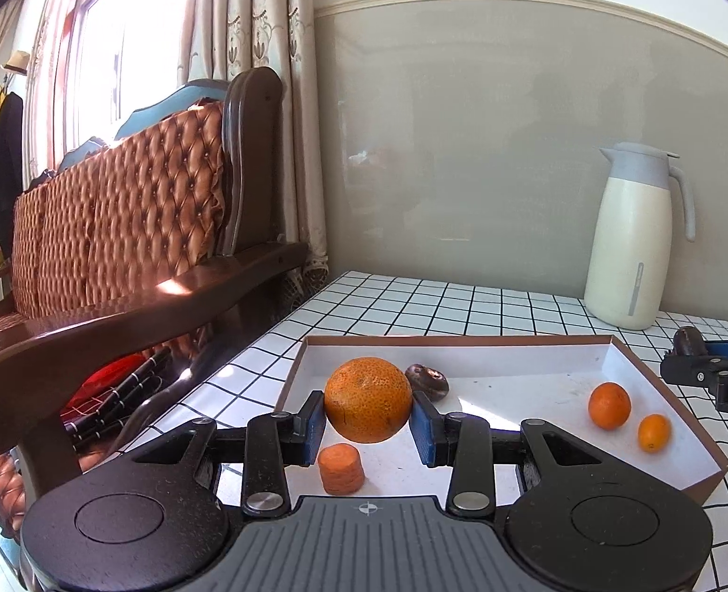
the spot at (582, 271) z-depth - 21.1 in.
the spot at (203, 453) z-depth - 2.9 in.
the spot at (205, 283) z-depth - 16.4 in.
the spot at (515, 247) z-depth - 22.6 in.
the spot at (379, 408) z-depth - 5.1 in.
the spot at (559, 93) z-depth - 17.9 in.
